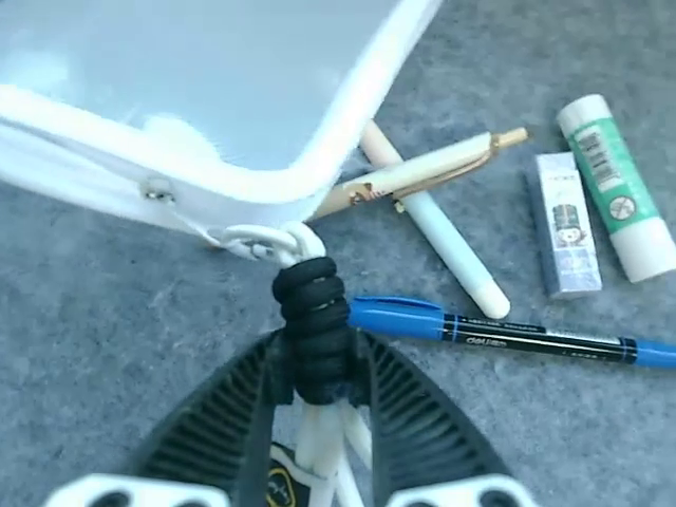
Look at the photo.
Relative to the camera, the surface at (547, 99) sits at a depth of 22.6cm.
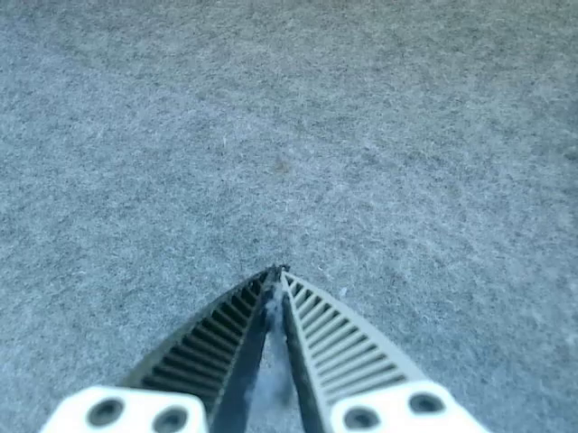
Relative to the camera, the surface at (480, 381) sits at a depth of 17.3cm.
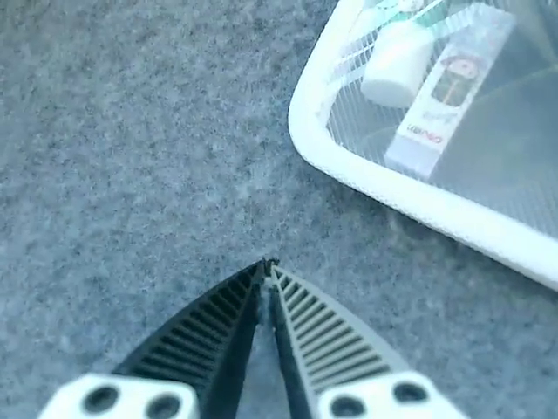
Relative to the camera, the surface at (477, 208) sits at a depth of 13.0cm.
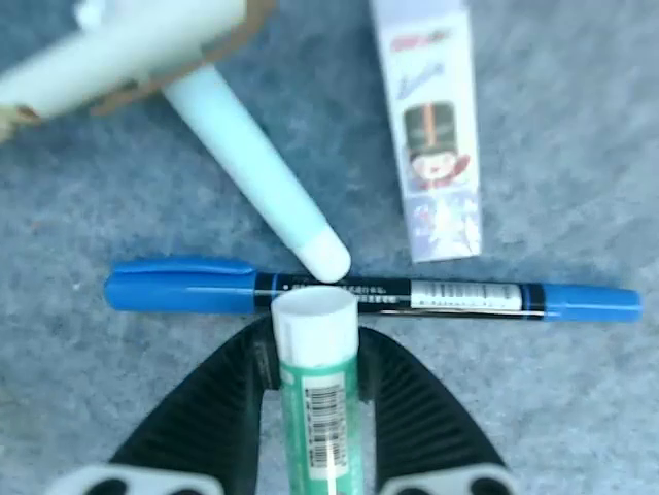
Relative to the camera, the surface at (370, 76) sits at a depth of 10.2cm.
